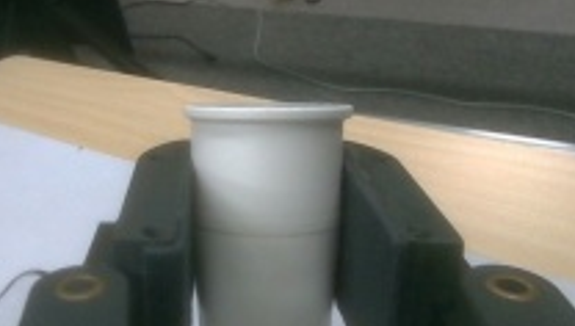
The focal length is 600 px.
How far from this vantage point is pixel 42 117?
17.76 inches

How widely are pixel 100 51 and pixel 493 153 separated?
1200mm

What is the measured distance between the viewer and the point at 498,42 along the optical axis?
1.533 m

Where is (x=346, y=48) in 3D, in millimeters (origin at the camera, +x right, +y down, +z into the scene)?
(151, -303, 1611)

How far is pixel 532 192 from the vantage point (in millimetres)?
337

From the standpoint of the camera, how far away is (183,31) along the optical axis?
1.786m

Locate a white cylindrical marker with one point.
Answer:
(266, 274)

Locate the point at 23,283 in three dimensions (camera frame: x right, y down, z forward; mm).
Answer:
(-143, 65, 311)

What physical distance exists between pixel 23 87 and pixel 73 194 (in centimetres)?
18.2

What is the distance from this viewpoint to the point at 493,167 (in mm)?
354

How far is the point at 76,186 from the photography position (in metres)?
0.361

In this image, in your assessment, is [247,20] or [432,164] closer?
[432,164]

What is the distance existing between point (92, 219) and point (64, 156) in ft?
0.221

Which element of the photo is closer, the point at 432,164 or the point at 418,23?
the point at 432,164

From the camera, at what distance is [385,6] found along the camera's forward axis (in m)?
1.717

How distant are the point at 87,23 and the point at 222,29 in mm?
515

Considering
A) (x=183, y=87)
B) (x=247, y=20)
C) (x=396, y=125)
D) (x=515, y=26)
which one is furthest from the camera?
(x=247, y=20)

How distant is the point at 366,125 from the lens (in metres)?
0.394
